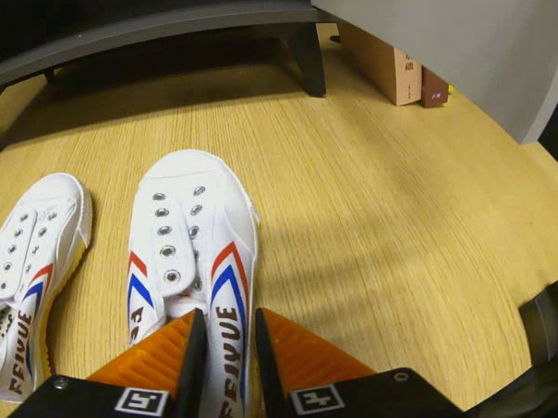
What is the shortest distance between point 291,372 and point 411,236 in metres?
0.136

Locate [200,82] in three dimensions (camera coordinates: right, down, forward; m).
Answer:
(-0.089, -0.171, 0.313)

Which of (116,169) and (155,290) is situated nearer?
(155,290)

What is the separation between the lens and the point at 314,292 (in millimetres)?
165

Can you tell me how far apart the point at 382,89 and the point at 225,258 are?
10.70 inches

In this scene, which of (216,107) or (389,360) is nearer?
(389,360)

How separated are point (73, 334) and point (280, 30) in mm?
325

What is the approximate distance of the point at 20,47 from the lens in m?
0.217

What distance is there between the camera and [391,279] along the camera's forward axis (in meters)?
0.168

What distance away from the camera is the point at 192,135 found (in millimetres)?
251

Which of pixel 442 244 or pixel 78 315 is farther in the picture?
pixel 442 244

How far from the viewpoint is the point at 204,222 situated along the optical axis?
6.11 inches

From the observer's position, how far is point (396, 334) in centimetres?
14.7

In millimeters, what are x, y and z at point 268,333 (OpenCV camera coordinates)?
(-2, 60, 114)

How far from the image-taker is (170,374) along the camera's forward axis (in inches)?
3.23

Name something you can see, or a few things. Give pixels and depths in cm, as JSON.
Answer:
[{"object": "open shoe cabinet", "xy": [131, 22], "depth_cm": 19.9}]

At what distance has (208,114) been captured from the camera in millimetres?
270

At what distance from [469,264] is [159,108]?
33.0cm
